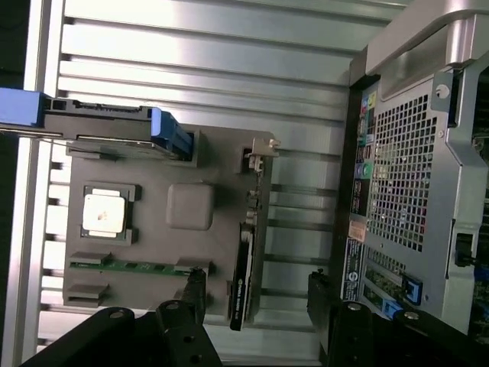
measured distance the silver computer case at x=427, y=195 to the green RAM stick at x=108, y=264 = 29.6 centimeters
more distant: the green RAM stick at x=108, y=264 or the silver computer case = the green RAM stick
